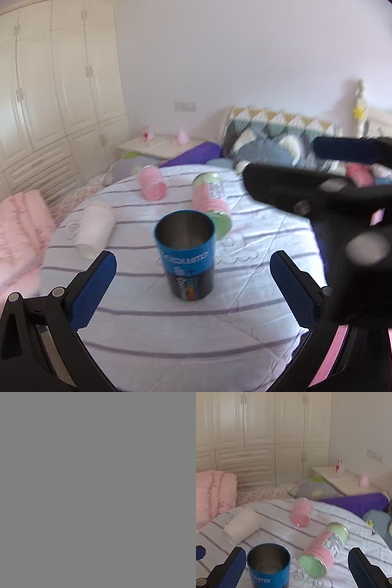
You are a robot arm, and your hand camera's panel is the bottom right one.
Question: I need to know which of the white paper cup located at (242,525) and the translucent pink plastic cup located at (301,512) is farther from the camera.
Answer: The translucent pink plastic cup.

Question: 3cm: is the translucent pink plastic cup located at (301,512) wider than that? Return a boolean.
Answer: True

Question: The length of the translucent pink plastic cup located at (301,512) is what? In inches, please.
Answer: 3.4in.

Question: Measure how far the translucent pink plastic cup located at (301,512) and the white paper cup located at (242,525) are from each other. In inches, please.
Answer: 6.5in.

